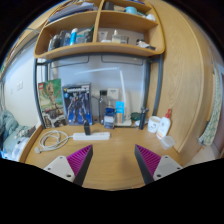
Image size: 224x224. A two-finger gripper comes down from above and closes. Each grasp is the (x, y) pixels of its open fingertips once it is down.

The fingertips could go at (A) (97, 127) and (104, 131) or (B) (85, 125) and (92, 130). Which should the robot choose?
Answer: B

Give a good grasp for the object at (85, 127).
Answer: [[83, 130], [91, 128]]

